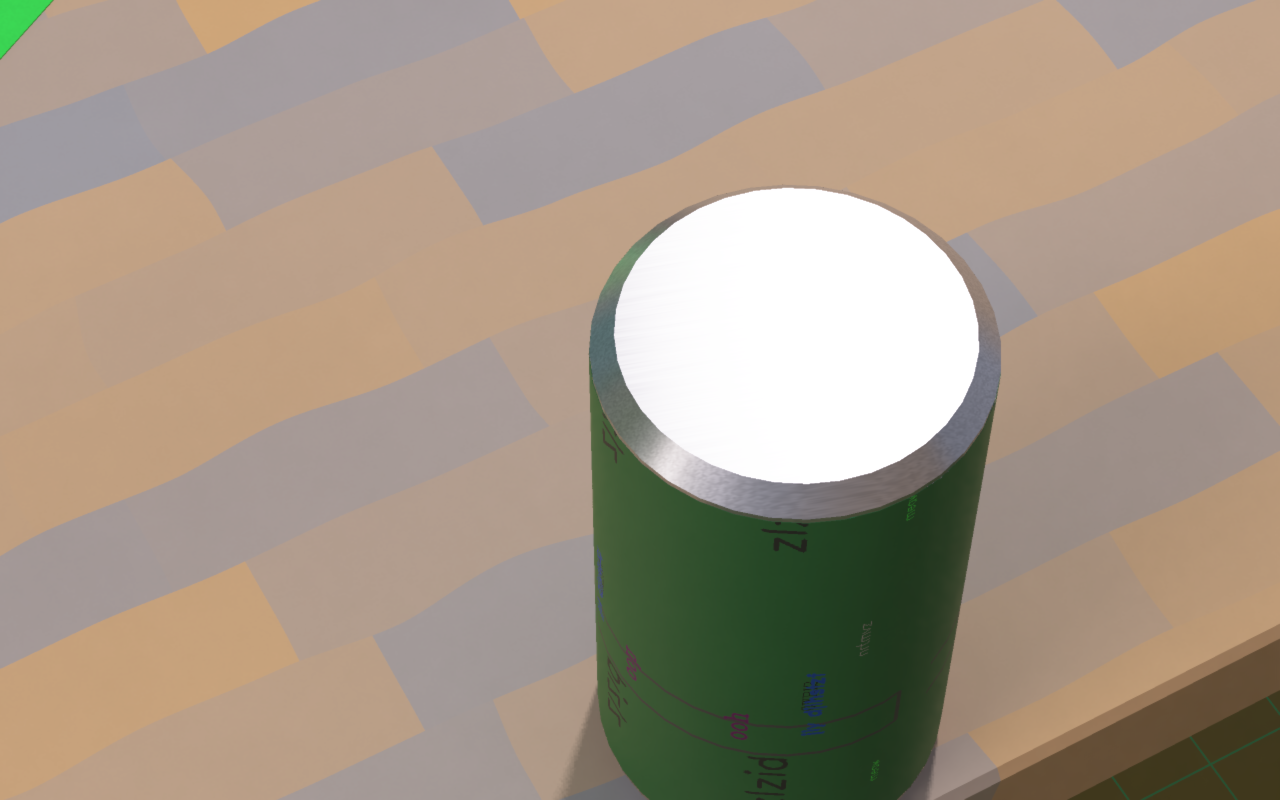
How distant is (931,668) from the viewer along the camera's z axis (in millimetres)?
516

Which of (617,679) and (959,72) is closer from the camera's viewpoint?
(617,679)

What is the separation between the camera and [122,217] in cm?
63.5

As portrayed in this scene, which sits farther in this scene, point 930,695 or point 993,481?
point 993,481

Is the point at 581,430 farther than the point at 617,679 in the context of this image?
Yes

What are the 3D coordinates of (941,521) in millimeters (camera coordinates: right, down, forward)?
(48, 19, 470)

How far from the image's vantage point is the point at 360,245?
631 mm

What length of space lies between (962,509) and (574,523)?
0.132 m

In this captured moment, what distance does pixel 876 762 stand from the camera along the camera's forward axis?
52.8cm

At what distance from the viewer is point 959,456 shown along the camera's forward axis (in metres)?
0.458

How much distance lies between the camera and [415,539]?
0.588 metres

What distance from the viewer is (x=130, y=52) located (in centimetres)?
66.2

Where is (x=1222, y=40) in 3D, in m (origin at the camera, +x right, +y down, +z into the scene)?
(0.132, -0.081, 0.664)

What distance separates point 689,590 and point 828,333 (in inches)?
1.90

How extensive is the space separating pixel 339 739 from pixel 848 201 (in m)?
0.157

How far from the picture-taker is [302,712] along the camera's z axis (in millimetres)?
566

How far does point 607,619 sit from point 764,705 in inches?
1.35

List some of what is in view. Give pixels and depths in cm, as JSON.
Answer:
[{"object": "can", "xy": [784, 494], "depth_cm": 45.1}]
